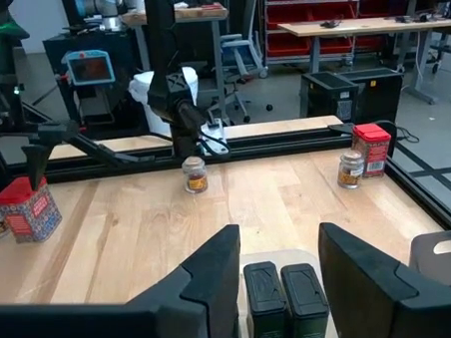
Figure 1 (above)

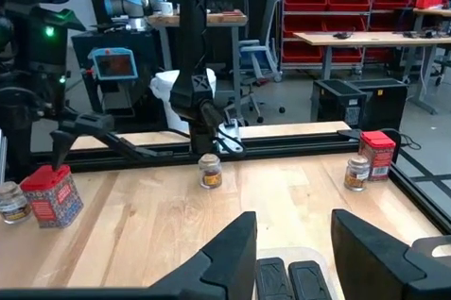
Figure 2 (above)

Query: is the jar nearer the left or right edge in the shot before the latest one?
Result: Right.
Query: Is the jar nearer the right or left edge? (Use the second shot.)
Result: Left.
